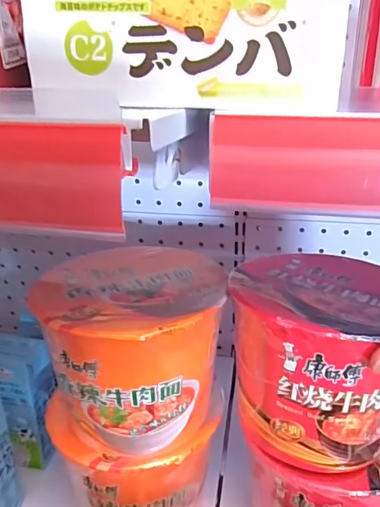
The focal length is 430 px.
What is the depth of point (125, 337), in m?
0.263
